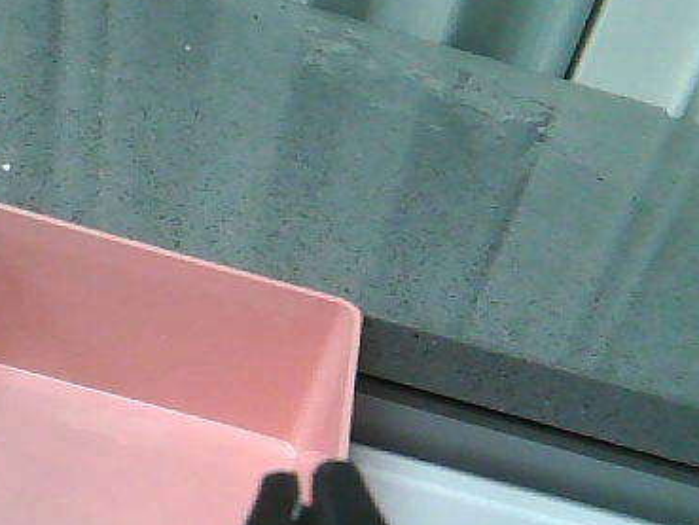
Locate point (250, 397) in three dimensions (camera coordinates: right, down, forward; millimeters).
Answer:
(-57, 78, 536)

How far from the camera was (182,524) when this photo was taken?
1.541ft

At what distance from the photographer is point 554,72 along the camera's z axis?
112.3 centimetres

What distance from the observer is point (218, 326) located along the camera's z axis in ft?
1.687

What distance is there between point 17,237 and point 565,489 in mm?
360

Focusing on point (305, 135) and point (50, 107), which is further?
point (305, 135)

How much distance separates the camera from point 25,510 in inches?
17.56

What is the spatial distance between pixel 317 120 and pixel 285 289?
0.981 ft

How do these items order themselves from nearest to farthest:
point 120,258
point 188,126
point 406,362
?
point 120,258 → point 406,362 → point 188,126

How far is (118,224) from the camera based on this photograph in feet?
1.736

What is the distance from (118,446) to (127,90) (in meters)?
0.314

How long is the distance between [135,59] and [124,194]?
0.807 ft

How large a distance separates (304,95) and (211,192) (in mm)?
240

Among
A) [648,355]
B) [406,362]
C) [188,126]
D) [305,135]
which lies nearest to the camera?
[406,362]

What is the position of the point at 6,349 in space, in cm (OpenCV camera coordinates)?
(-19.7, 5.0, 52.8)

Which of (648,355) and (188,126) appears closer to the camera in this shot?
(648,355)

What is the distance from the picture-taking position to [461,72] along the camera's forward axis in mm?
1022

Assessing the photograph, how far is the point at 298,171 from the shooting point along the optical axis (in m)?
0.669

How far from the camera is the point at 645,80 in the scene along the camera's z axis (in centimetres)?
111.3

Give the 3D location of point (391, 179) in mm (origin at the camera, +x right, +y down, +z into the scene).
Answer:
(31, -63, 707)

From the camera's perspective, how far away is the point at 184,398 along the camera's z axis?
0.539 meters

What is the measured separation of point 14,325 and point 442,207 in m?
0.316

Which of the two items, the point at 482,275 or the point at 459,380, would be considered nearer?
the point at 459,380
